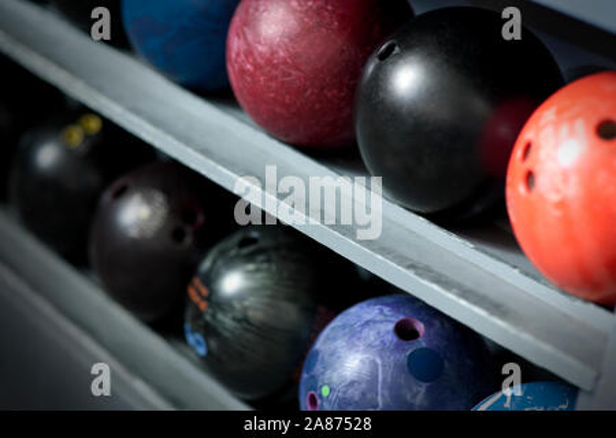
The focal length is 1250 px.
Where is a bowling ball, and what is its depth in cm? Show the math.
Pixel: (449, 108)
Edge pixels: (400, 201), (498, 15)
Span in the image = sqrt((498 - 400)**2 + (201 - 15)**2) = 210 px
True span ~ 21.8 cm
Depth = focal length * true span / span in the image = 1250 * 21.8 / 210 = 129.8 cm
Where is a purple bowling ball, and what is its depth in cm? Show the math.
Pixel: (396, 360)
Edge pixels: (304, 363), (489, 359)
Span in the image = sqrt((489 - 304)**2 + (363 - 359)**2) = 185 px
True span ~ 20.8 cm
Depth = focal length * true span / span in the image = 1250 * 20.8 / 185 = 140.5 cm
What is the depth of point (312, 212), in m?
1.396
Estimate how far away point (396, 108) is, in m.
1.308
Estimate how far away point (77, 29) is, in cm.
180.8
